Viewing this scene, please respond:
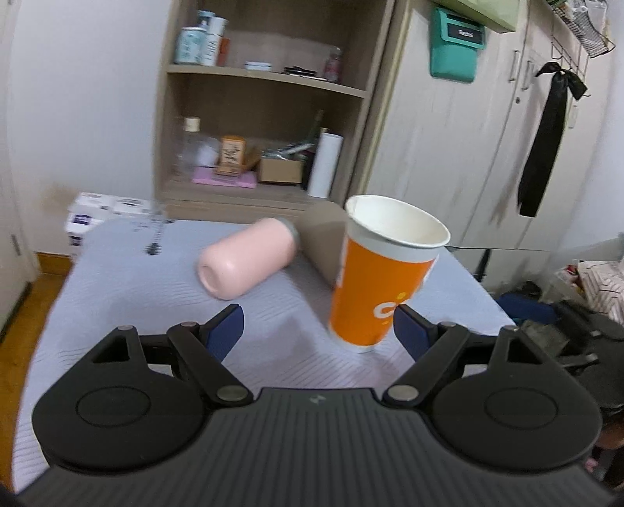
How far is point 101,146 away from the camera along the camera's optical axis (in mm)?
815

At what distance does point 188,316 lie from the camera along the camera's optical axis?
25.5cm

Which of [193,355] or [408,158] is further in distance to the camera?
[408,158]

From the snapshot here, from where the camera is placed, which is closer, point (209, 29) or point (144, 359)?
point (144, 359)

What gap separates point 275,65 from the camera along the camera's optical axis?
2.530 ft

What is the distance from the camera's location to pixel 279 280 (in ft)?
1.105

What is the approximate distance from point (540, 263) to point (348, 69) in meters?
1.218

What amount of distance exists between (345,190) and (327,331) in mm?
518

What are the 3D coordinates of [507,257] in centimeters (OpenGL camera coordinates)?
(76.4, -6.4, -97.9)

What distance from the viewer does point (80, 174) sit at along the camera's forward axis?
2.754 feet

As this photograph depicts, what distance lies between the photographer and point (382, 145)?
63.1cm

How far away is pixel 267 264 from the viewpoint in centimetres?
30.7

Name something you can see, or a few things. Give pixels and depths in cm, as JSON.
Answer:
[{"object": "orange paper cup", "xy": [380, 280], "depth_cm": 21.6}, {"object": "grey-white tablecloth", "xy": [124, 289], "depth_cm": 25.7}, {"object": "brown tumbler", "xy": [321, 238], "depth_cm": 33.8}, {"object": "pink tumbler", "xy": [248, 256], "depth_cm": 28.4}]

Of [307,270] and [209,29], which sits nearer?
[307,270]

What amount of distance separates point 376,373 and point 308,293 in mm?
122

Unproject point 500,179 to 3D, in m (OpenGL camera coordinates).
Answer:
(0.571, 0.191, -0.751)

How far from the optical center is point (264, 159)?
770 mm

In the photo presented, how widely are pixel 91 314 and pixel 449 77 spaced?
0.779 meters
